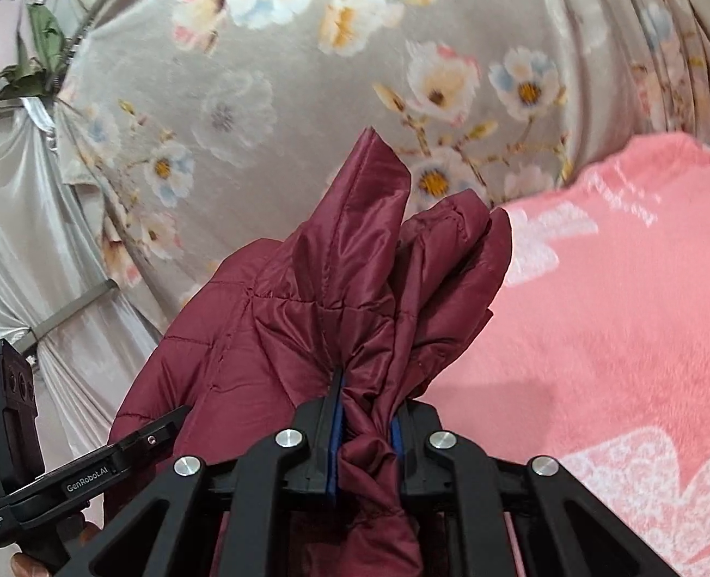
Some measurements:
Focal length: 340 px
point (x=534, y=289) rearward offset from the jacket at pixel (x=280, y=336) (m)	0.33
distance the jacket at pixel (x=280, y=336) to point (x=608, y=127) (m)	0.81
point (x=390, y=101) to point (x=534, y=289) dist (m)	0.46
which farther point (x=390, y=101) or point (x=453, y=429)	point (x=390, y=101)
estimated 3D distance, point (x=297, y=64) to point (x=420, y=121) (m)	0.28
